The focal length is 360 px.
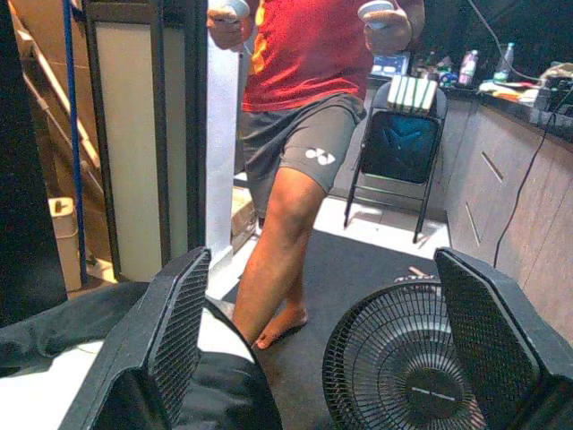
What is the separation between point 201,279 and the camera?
0.105 m

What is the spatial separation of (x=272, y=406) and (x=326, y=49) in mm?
748

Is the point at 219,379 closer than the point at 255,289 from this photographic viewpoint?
Yes

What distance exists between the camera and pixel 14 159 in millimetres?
446

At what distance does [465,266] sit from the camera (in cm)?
9.5

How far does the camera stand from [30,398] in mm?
358

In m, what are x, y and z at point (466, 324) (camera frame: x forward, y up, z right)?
(0.092, -0.029, 0.046)

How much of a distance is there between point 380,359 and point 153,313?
57.1 centimetres

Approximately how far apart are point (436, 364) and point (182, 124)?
0.954 m

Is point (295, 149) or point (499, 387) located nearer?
point (499, 387)

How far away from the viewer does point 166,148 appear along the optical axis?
1.055 m

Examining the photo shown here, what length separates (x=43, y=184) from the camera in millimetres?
488

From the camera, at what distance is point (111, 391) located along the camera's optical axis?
6.3cm

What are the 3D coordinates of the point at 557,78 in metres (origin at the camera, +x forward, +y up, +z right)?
(0.930, 0.347, 0.705)

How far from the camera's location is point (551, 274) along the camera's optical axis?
74.3cm

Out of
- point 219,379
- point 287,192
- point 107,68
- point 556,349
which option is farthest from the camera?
point 107,68

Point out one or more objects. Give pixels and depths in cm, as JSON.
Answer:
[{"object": "floor fan", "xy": [403, 359], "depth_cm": 56.4}]
